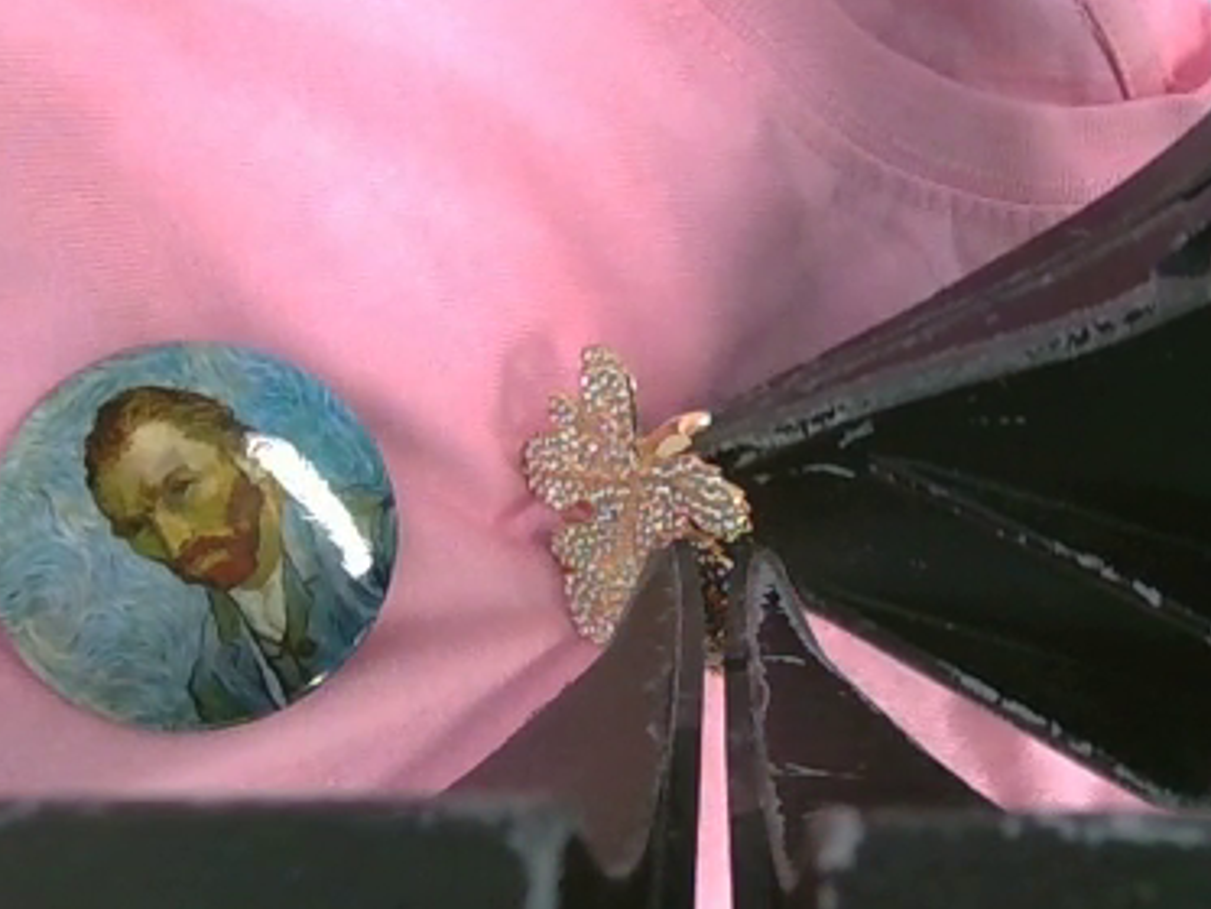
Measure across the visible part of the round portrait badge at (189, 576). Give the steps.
Physical span ~ 4.4 cm
Edge pixels: (189, 345), (189, 728)
Apparent span = 728 - 345 = 383 px
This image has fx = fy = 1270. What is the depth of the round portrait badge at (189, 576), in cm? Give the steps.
Distance from the camera = focal length * physical span / apparent span = 1270 * 4.4 / 383 = 14.6 cm
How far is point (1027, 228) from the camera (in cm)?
20.7
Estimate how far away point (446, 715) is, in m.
0.162
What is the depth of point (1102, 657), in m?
0.158
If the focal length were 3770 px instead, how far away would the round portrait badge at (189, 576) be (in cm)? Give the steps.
Distance from the camera = focal length * physical span / apparent span = 3770 * 4.4 / 383 = 43.3 cm
